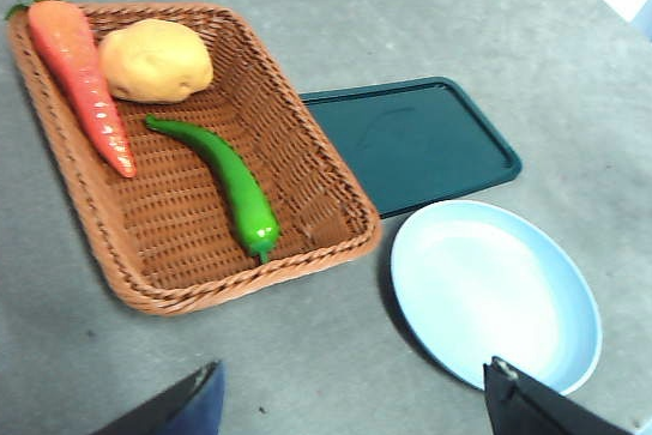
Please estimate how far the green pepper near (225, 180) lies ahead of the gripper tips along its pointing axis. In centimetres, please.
30.0 centimetres
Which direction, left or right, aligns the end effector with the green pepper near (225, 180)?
left
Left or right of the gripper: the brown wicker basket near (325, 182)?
left
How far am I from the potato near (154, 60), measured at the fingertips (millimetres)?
386 millimetres
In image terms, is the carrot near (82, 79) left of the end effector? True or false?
true
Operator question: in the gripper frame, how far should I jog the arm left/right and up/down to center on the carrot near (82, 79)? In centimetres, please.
left by 20.0 centimetres, then up by 6.0 centimetres
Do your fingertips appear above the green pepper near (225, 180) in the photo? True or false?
false
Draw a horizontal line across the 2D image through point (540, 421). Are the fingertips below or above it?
above
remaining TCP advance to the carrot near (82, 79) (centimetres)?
30.7 centimetres
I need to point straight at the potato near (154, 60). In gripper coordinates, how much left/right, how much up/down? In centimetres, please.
left by 15.9 centimetres, then up by 7.3 centimetres
